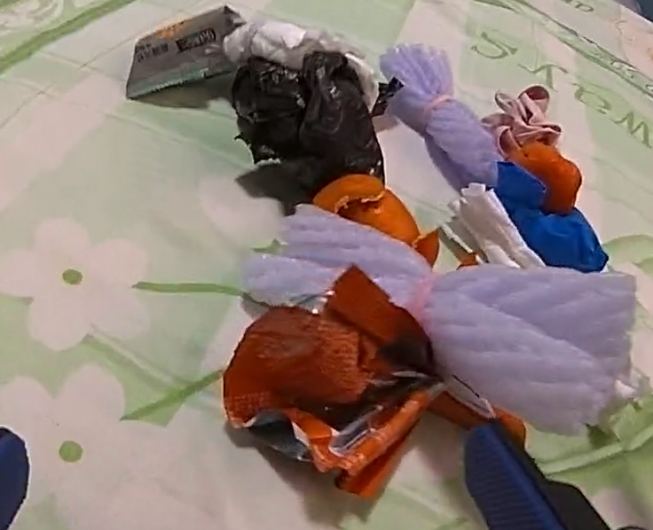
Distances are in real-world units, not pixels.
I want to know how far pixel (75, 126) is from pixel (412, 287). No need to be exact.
Approx. 22 cm

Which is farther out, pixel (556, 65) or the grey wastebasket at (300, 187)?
There isn't a grey wastebasket in this view.

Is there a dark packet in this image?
Yes

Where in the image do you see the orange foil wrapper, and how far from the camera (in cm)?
(317, 393), 18 cm

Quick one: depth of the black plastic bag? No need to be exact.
Approx. 25 cm

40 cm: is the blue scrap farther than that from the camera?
No

